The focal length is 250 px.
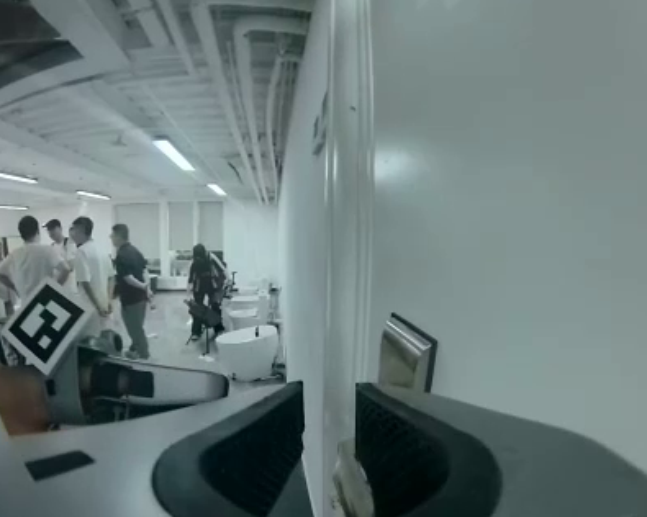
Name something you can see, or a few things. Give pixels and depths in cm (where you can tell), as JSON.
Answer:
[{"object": "white door", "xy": [587, 169]}, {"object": "small pale key", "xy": [351, 498]}, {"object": "door lock", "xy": [408, 355], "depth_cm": 18.2}]

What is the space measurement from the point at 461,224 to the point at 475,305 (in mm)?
50

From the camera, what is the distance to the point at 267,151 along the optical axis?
107.69 inches

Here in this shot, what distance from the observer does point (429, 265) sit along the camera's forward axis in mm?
176

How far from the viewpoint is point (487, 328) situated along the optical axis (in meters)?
0.120

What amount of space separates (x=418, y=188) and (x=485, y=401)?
0.517 feet

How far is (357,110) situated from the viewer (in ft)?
0.964

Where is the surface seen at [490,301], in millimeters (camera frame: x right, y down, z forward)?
(91, 24, 119)

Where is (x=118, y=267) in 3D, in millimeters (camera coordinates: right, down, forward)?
(-2186, 92, 2215)

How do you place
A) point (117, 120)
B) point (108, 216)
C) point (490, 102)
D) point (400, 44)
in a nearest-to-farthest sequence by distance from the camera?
1. point (490, 102)
2. point (400, 44)
3. point (117, 120)
4. point (108, 216)

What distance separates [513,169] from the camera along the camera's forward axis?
101 mm

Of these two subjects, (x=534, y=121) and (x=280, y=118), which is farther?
(x=280, y=118)

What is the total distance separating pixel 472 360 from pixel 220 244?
15.036 feet

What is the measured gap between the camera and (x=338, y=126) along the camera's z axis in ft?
1.090

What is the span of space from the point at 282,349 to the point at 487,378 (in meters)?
2.828

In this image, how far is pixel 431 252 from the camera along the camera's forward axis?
174 mm

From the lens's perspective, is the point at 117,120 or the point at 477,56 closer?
the point at 477,56

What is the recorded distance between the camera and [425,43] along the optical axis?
0.510 ft
